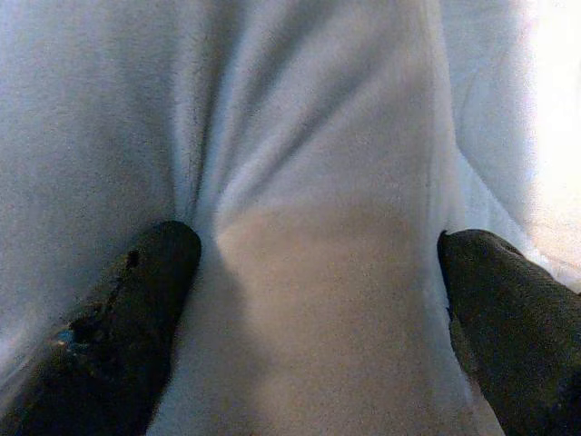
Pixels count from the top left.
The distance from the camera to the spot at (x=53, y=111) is 8.0 centimetres.
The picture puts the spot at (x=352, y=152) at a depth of 9.1 centimetres.
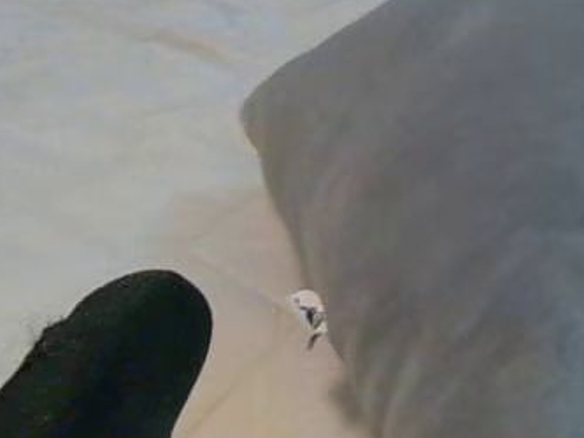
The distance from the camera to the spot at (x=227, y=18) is 59.0 centimetres.
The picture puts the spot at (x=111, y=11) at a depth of 63.9 centimetres.
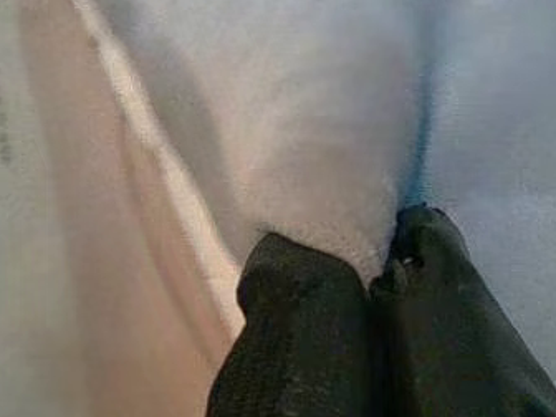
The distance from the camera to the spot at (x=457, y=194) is 10.4 centimetres.
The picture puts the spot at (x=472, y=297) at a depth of 7.1 centimetres.
